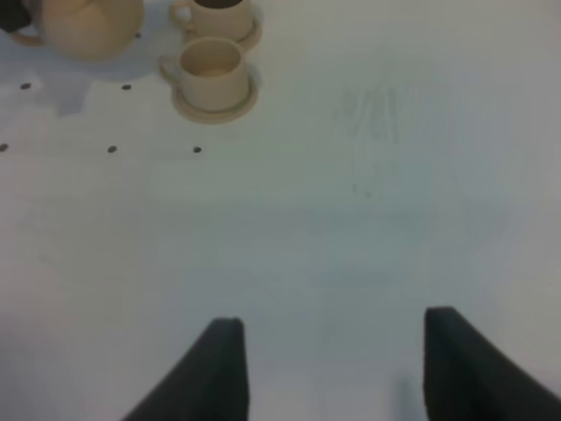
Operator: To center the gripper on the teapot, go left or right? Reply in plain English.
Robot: That's left.
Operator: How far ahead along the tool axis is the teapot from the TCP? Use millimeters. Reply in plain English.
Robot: Still 389mm.
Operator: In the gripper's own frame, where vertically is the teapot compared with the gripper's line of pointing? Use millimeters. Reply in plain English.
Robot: 37mm up relative to the gripper axis.
